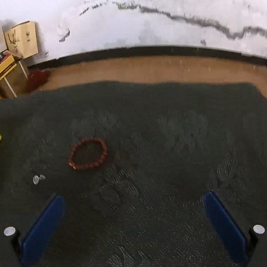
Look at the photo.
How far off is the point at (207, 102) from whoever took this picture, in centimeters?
That's 32.4 cm.
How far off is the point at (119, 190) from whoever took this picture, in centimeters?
That's 22.5 cm.
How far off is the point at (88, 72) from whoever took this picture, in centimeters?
That's 137.3 cm.
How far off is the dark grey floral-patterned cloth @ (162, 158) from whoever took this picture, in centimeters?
That's 25.1 cm.
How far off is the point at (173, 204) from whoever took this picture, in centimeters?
That's 20.4 cm.
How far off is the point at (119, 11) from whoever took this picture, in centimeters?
That's 113.8 cm.
